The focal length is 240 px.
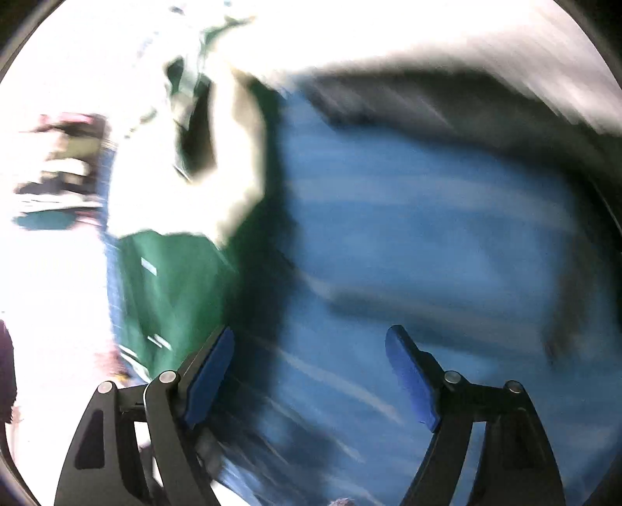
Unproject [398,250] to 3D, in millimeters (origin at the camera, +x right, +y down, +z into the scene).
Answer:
(37, -5, 97)

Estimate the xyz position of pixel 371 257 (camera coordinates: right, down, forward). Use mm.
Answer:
(27, -2, 103)

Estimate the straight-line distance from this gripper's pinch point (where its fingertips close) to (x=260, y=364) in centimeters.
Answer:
5.5

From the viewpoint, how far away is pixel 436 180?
0.08 metres

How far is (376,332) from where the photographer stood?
0.10 m

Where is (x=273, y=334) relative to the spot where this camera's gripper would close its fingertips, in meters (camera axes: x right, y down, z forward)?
(-0.024, 0.008, 0.013)

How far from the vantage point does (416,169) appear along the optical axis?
3.46 inches

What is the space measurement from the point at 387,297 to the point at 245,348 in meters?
0.11

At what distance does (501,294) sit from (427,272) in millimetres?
34

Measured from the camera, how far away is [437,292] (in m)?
0.09

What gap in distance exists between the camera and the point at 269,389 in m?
0.15

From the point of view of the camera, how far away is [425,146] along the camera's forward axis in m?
0.09

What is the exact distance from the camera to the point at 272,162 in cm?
13.2

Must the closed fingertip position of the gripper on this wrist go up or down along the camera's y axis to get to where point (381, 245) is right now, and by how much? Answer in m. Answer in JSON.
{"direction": "up", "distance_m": 0.044}

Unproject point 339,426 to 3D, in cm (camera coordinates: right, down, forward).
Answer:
(1.7, 9.9, 11.9)

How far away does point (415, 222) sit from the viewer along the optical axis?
0.09m

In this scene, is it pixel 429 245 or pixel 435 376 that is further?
pixel 429 245

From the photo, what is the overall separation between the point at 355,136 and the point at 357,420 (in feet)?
0.49

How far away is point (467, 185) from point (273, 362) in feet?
0.48

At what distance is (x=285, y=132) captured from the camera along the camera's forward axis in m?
0.12

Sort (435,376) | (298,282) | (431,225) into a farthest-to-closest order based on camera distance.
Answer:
(298,282)
(431,225)
(435,376)

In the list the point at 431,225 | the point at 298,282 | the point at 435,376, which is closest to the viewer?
the point at 435,376

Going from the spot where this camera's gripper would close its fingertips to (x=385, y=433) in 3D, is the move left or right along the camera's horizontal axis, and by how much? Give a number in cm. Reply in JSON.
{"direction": "right", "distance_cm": 4.0}

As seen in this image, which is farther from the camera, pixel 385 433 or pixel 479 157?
pixel 385 433

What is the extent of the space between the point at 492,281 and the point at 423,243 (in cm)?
3.4

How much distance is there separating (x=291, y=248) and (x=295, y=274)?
15 mm
